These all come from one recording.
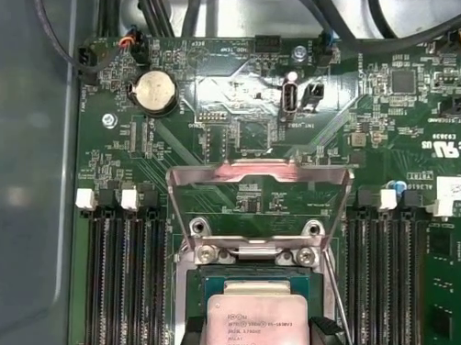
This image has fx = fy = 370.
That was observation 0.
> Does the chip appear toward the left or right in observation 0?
right
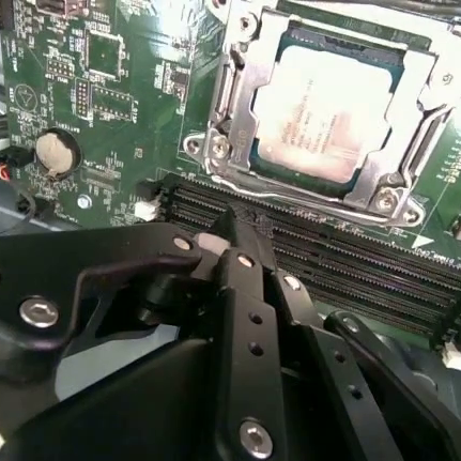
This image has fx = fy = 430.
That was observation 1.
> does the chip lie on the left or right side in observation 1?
right
